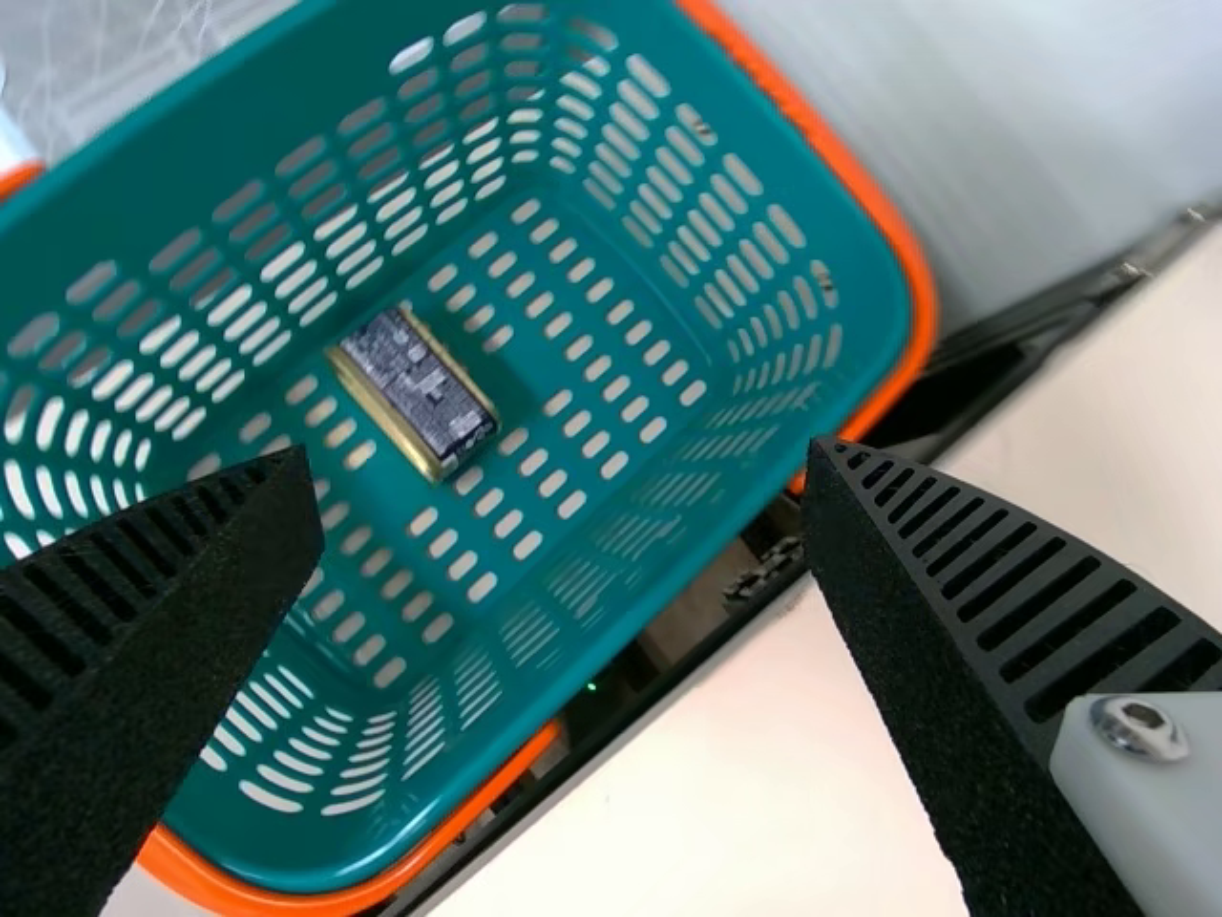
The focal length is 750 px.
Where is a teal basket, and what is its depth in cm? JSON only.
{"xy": [663, 287], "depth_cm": 48.7}
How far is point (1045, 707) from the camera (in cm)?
7.4
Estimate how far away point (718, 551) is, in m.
0.275
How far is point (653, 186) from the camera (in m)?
0.426
